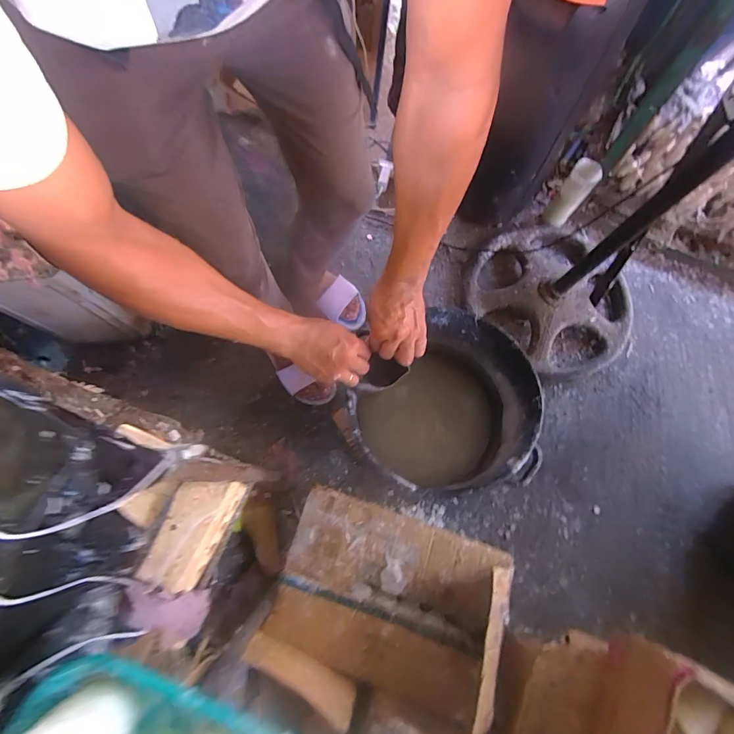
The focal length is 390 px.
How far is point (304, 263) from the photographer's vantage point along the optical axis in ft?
3.072

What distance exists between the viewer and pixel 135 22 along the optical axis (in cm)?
25.3

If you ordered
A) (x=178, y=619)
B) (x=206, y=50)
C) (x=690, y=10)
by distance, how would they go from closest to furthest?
(x=206, y=50) → (x=178, y=619) → (x=690, y=10)

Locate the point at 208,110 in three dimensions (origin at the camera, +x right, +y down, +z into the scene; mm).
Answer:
(-207, -334, 502)

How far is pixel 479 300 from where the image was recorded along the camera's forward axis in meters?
1.093

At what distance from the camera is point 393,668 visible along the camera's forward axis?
2.488 ft

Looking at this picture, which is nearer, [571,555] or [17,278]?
[17,278]

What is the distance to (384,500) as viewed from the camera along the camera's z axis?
971 millimetres

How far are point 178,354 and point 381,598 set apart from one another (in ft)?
2.758

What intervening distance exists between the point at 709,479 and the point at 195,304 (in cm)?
126.3

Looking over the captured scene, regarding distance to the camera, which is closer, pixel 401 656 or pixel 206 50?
pixel 206 50

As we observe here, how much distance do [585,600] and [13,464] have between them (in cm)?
108.8

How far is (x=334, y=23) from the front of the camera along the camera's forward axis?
0.480 meters

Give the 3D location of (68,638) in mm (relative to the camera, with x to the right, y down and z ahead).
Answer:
(-241, 219, 310)

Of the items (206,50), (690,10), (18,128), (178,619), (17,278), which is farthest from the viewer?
(690,10)

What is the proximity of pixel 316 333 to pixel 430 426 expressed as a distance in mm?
581

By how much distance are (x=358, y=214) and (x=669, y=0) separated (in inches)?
40.87

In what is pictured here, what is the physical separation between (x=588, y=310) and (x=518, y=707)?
0.937 m

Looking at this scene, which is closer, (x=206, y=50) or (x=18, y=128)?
(x=18, y=128)

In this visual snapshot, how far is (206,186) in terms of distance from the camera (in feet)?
1.720

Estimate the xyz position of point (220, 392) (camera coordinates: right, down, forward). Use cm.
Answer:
(-41.5, 7.1, 108.7)

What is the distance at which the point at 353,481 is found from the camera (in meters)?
0.979

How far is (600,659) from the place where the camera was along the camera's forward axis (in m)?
0.760
